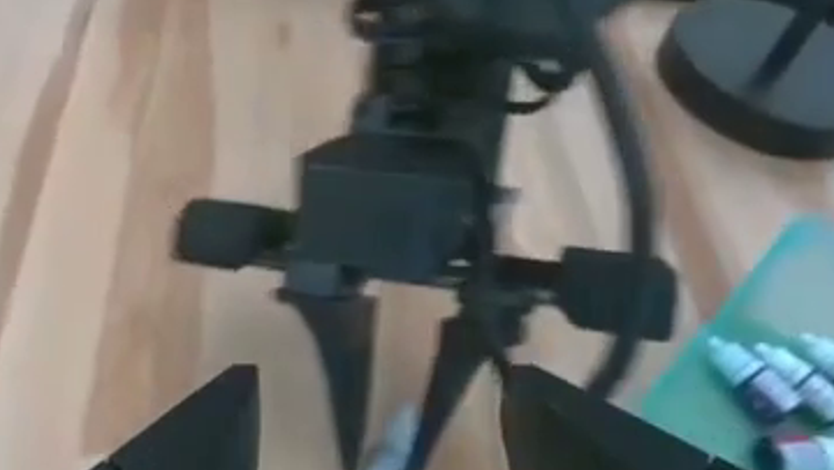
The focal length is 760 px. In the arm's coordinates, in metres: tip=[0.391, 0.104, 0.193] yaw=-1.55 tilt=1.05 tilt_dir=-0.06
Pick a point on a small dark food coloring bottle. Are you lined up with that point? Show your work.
Small dark food coloring bottle: at (767, 399)
Going straight down, the gripper lands: below the image
Gap right in the image ≈ 0.232 m
Gap up in the image ≈ 0.117 m
Image right, in the arm's axes = (cos(yaw), sin(yaw)) = (cos(-1.55), sin(-1.55)) = (0.021, -1.000)
Image up, in the arm's axes = (-sin(yaw), cos(yaw)) = (1.000, 0.021)
Move = gap right · image right + gap up · image up = 0.232 · (0.021, -1.000) + 0.117 · (1.000, 0.021) = (0.122, -0.230) m
Target = tip + move = (0.391, 0.104) + (0.122, -0.230) = (0.513, -0.126) m
Length of the move = √(0.122² + (-0.230)²) = 0.260 m
Lined up (within 0.02 m)? 0.260 ≥ 0.02, so no
